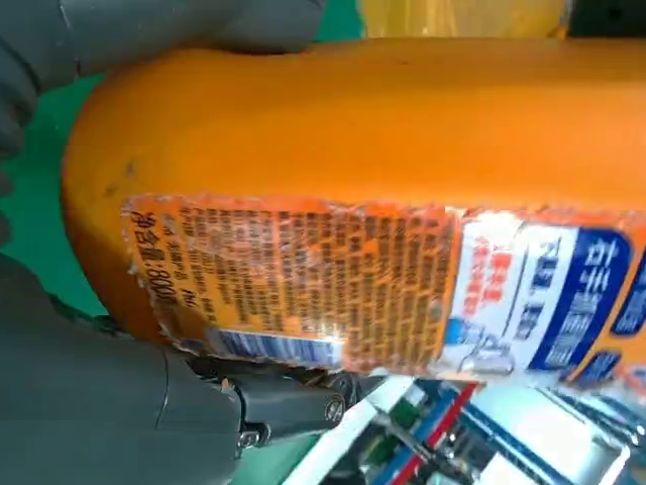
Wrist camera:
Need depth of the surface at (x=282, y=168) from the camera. 0.090 m
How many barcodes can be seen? One
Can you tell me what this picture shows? A close-up of an orange plastic container with a worn, printed label, with dark robotic gripper parts beside it and a cluttered area in the background.
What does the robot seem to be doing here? Gripping or handling a container
